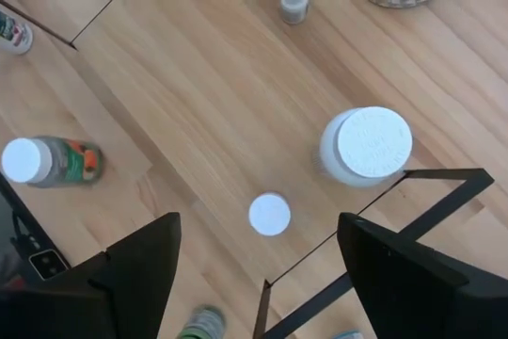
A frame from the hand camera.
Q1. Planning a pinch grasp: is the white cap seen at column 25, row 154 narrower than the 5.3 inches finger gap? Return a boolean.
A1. true

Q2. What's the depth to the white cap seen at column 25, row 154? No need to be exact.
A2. Its depth is about 33 centimeters.

